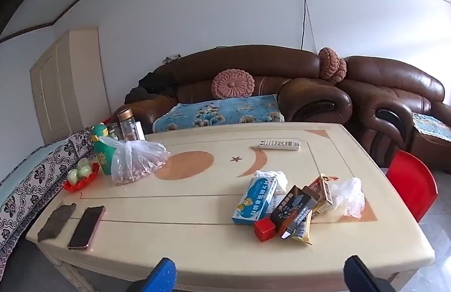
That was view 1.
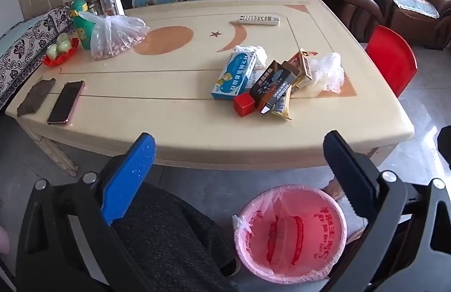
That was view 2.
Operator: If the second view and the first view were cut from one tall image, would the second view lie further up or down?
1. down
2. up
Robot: 1.
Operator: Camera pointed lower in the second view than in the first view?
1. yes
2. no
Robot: 1.
